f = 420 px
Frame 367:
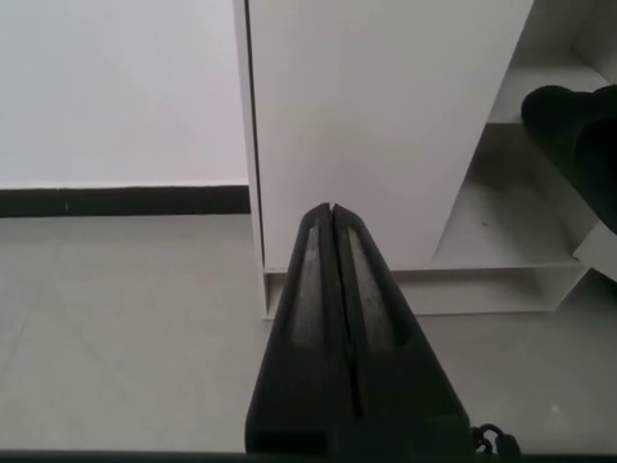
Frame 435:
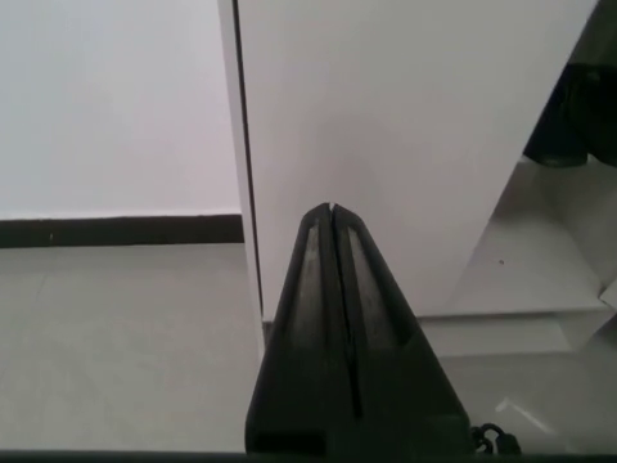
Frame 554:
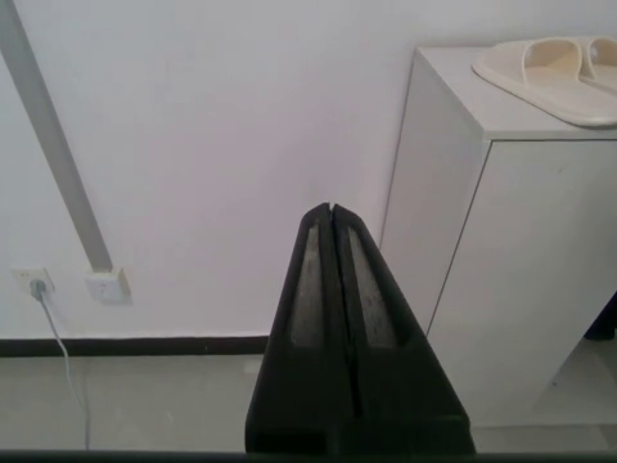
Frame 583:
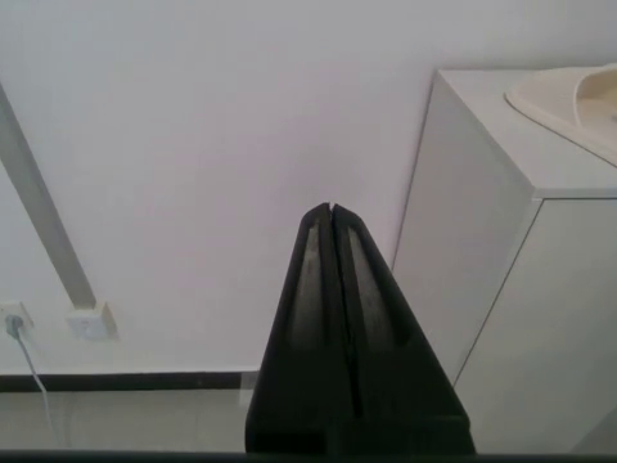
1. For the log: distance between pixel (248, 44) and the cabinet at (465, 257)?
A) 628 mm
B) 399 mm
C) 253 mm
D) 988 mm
B) 399 mm
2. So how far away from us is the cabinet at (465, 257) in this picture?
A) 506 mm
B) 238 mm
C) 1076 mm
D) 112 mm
A) 506 mm
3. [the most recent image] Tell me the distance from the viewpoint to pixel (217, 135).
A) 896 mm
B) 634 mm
B) 634 mm
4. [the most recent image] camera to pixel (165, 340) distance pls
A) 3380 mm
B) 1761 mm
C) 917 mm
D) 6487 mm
C) 917 mm
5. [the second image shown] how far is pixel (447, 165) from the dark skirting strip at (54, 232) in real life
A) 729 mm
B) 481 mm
A) 729 mm
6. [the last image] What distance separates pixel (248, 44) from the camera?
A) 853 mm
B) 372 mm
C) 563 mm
C) 563 mm
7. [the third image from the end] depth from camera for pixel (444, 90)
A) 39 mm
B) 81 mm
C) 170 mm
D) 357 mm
D) 357 mm
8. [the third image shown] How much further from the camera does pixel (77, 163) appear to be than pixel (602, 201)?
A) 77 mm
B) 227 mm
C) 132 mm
B) 227 mm
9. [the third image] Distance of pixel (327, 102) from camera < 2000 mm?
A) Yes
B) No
A) Yes
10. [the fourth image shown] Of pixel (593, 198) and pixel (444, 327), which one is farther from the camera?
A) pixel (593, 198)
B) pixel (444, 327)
B) pixel (444, 327)
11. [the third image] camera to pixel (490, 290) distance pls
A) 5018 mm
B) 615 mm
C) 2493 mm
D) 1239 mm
B) 615 mm
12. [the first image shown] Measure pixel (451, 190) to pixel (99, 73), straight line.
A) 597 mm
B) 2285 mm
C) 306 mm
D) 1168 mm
A) 597 mm
